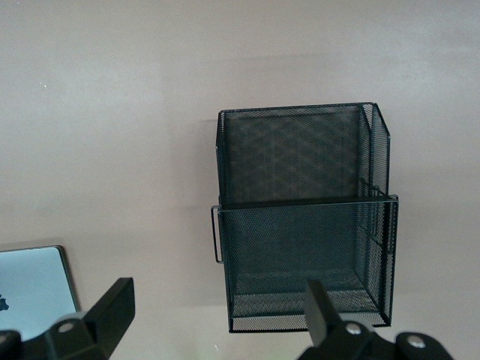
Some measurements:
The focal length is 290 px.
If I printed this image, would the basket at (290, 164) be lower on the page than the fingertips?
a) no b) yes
a)
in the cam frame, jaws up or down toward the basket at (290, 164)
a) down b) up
b)
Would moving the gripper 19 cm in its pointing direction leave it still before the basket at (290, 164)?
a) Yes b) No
a)
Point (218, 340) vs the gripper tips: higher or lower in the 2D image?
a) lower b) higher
a)
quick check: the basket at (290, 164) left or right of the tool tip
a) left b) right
b)
